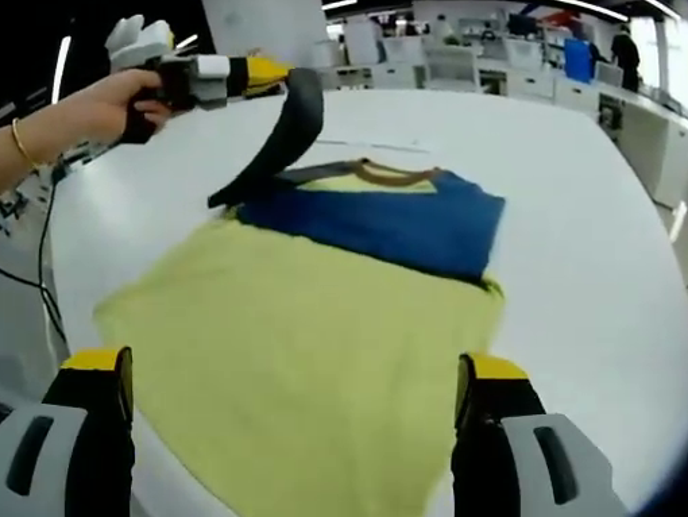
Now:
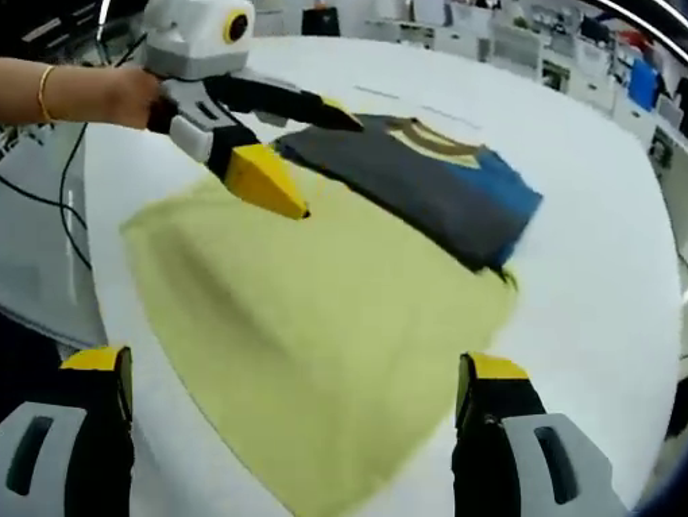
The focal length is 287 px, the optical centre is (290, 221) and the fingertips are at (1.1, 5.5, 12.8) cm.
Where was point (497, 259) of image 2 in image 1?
[473, 272]
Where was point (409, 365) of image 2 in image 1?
[408, 392]
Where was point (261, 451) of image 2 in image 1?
[272, 510]
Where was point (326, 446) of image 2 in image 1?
[342, 488]
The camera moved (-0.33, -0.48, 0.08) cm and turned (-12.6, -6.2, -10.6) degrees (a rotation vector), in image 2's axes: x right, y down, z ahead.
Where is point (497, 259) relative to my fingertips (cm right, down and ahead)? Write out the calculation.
Same point in image 1: (473, 272)
Lens distortion: too large to triangulate
Depth ≈ 19.6 cm
Right of the camera ≈ 17.6 cm
Down from the camera ≈ 3.2 cm
From the fingertips = (right, down, depth) - fingertips = (17.6, 3.2, 19.6) - (1.1, 5.5, 12.8) = (16.5, -2.3, 6.8) cm
Would closing now pinch that exact spot? no
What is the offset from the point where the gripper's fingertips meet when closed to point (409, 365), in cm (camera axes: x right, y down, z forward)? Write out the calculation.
Same point in image 1: (408, 392)
Lens distortion: too large to triangulate
Depth ≈ 16.1 cm
Right of the camera ≈ 7.9 cm
Down from the camera ≈ 9.5 cm
From the fingertips = (right, down, depth) - fingertips = (7.9, 9.5, 16.1) - (1.1, 5.5, 12.8) = (6.8, 4.0, 3.3) cm
Would closing now pinch that exact spot? no
